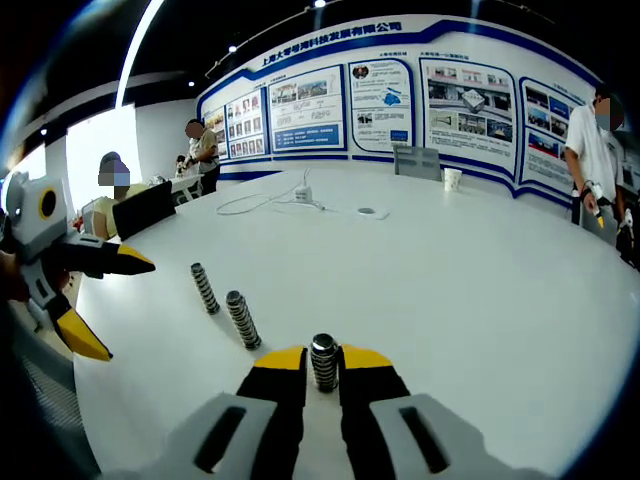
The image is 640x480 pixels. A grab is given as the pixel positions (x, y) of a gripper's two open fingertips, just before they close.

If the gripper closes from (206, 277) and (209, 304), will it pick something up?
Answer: Yes

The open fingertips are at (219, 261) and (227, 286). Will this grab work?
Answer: No

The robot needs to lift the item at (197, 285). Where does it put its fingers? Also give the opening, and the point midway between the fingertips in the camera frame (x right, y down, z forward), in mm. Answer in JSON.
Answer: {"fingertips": [[192, 309], [217, 274]], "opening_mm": 59, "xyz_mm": [-122, 44, 190]}

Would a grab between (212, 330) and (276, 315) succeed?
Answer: Yes

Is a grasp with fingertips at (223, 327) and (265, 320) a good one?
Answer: Yes

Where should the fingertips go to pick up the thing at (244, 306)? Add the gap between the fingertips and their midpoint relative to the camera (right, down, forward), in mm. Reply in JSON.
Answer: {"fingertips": [[237, 339], [250, 309]], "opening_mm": 32, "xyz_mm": [-63, 61, 152]}

